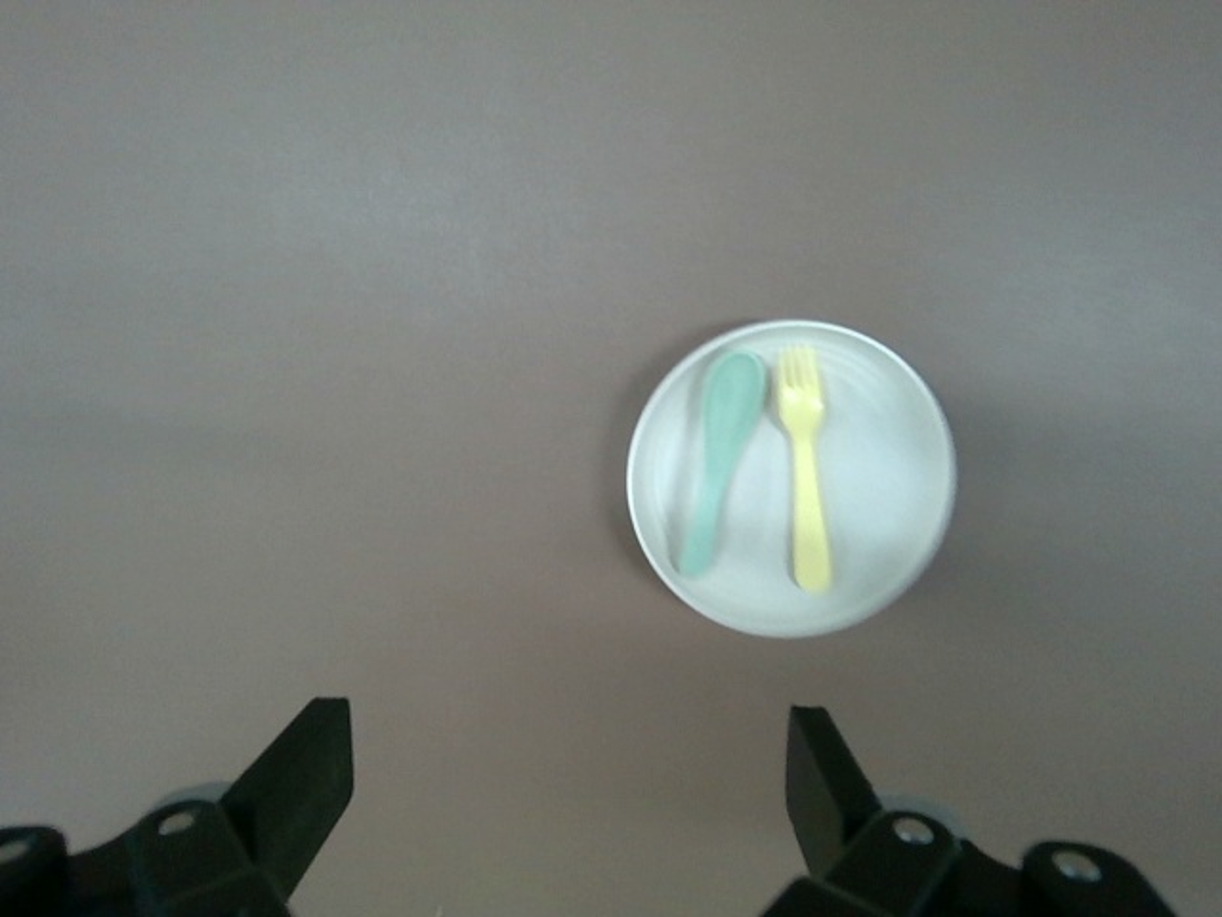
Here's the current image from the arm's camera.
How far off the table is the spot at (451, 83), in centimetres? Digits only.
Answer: 0.0
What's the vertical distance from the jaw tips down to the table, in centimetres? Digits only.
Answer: 32.6
